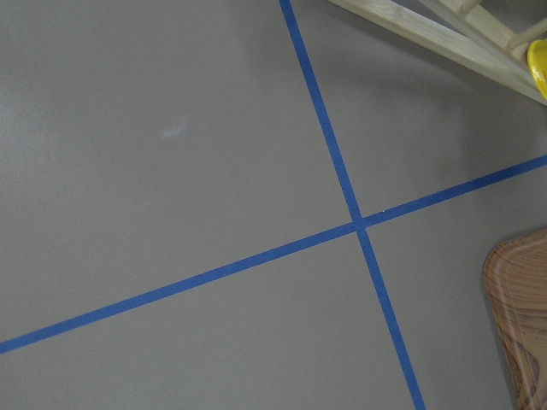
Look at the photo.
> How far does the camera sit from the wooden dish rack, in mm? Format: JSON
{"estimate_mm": 342}
